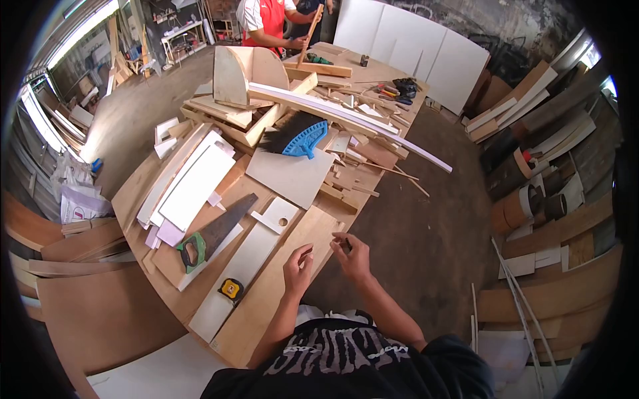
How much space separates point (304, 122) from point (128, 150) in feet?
9.900

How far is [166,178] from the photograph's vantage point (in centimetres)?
74.0

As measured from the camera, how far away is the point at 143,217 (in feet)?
2.076

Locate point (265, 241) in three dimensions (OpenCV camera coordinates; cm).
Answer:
(-20.5, 19.7, 77.8)

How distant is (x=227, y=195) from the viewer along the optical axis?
851 millimetres

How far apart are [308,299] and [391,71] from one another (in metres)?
2.016

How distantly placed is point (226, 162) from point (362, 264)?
73.2cm

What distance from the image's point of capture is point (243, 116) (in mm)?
889

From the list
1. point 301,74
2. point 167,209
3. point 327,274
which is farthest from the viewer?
point 327,274

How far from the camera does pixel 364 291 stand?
1.514 feet

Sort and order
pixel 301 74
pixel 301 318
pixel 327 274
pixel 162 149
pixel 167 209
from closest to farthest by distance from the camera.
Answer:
pixel 301 318, pixel 167 209, pixel 162 149, pixel 301 74, pixel 327 274

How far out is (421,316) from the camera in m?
1.167

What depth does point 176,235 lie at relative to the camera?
0.686 meters

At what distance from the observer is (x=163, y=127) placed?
920 mm

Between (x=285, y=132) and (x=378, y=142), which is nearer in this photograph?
(x=285, y=132)

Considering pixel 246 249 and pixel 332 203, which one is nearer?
pixel 246 249

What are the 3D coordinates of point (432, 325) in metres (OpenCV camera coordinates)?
(0.893, 1.039, 1.147)

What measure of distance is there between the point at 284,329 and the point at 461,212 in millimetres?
1967

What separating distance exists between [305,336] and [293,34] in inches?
148.51

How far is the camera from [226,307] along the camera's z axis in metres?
0.617

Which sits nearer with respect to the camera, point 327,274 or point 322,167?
point 322,167

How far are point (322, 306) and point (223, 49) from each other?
5.562 ft

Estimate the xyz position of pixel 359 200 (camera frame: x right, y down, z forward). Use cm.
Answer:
(18.1, 3.7, 86.6)
